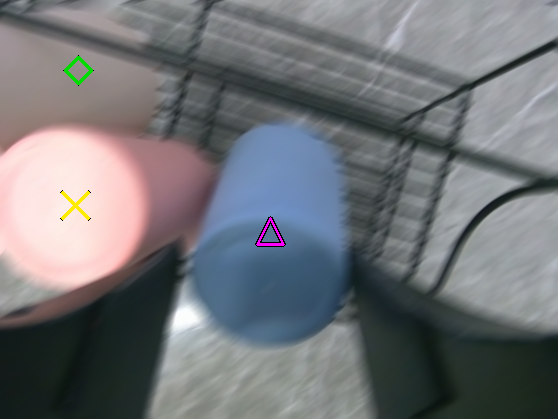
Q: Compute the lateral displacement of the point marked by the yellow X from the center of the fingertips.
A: left: 6.8cm
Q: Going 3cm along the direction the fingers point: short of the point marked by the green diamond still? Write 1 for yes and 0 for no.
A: 1
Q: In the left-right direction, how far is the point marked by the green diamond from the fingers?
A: left: 9.0cm
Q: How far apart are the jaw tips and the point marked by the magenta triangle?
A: 2.9cm
